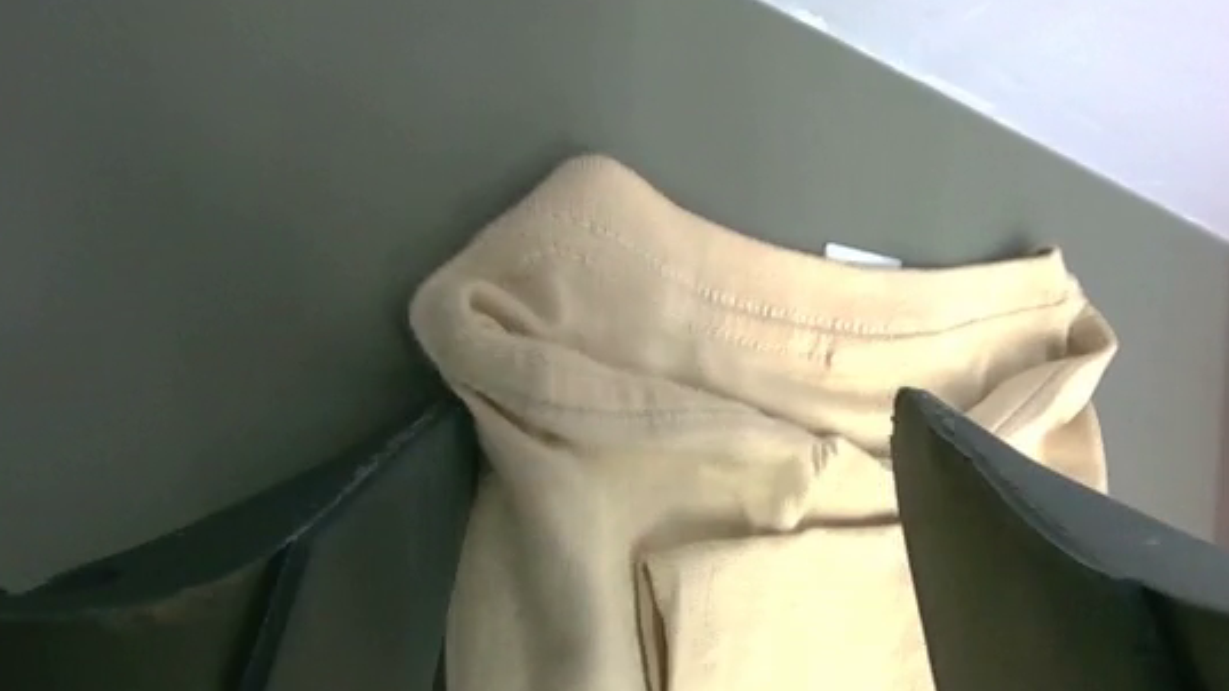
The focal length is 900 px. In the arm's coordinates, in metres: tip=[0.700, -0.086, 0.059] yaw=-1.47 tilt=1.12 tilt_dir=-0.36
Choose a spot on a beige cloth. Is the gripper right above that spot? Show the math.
Beige cloth: pixel (690, 653)
Spot straight below the gripper: (620, 409)
Offset right in the picture ≈ 0.015 m
Offset up in the picture ≈ -0.046 m
Picture right, in the arm's axes = (cos(yaw), sin(yaw)) = (cos(-1.47), sin(-1.47)) = (0.101, -0.995)
Picture up, in the arm's axes = (-sin(yaw), cos(yaw)) = (0.995, 0.101)
Move = offset right × picture right + offset up × picture up = 0.015 × (0.101, -0.995) + (-0.046) × (0.995, 0.101) = (-0.044, -0.020) m
Goal = tip + move = (0.700, -0.086) + (-0.044, -0.020) = (0.656, -0.106) m
Distance to move = √((-0.044)² + (-0.020)²) = 0.048 m
Lined up (within 0.02 m)? 0.048 ≥ 0.02, so no
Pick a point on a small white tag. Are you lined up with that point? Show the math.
Small white tag: pixel (841, 252)
Spot straight below the gripper: (620, 409)
Offset right in the picture ≈ 0.071 m
Offset up in the picture ≈ 0.034 m
Picture right, in the arm's axes = (cos(yaw), sin(yaw)) = (cos(-1.47), sin(-1.47)) = (0.101, -0.995)
Picture up, in the arm's axes = (-sin(yaw), cos(yaw)) = (0.995, 0.101)
Move = offset right × picture right + offset up × picture up = 0.071 × (0.101, -0.995) + 0.034 × (0.995, 0.101) = (0.041, -0.067) m
Goal = tip + move = (0.700, -0.086) + (0.041, -0.067) = (0.741, -0.153) m
Distance to move = √(0.041² + (-0.067)²) = 0.079 m
Lined up (within 0.02 m)? 0.079 ≥ 0.02, so no
